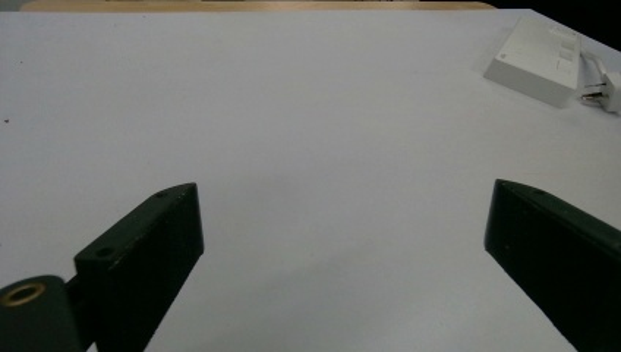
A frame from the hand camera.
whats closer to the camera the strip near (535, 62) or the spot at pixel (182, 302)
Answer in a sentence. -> Of the spot at pixel (182, 302) and the strip near (535, 62), the one nearer the lens is the spot at pixel (182, 302).
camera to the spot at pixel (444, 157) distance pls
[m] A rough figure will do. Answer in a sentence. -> The camera is separated from the spot at pixel (444, 157) by 0.25 m.
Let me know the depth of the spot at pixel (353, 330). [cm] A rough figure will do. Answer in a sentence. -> In camera coordinates, the spot at pixel (353, 330) has a depth of 15 cm.
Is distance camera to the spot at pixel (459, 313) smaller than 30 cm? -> yes
